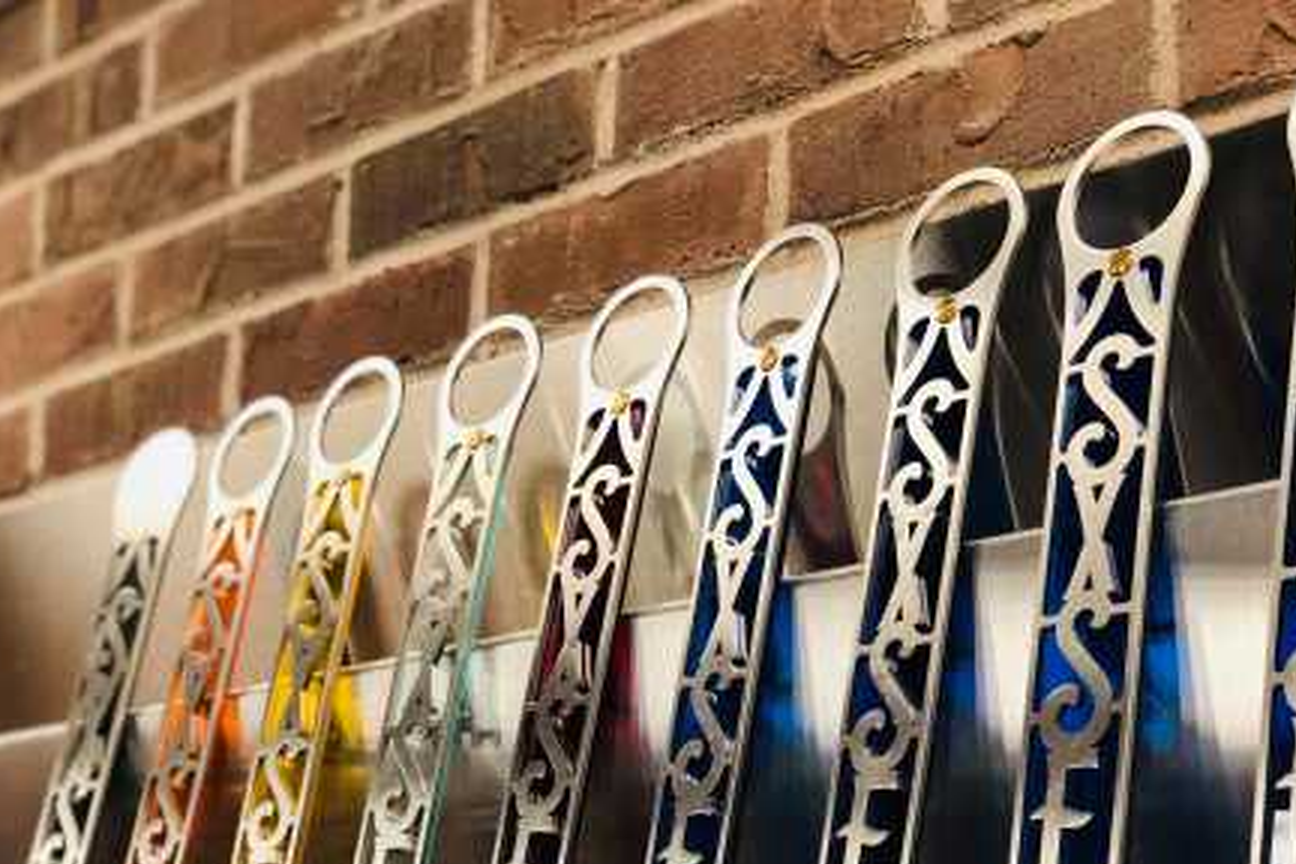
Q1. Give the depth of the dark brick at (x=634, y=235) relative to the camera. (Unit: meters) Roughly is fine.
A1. That's 1.9 metres.

